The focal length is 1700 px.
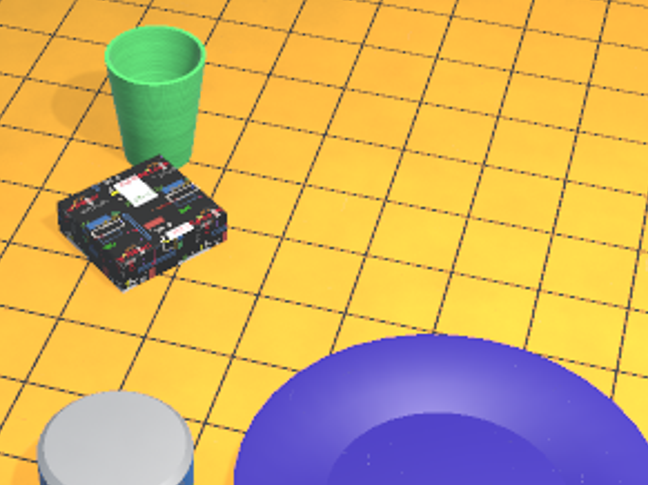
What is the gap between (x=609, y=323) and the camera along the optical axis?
1.05 m

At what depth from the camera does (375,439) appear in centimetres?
96.3

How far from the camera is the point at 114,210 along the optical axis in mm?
1066

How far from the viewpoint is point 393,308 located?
1.05 meters

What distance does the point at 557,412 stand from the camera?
3.197 ft

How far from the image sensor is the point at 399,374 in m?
0.99

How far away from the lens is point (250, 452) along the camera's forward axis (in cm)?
93.5
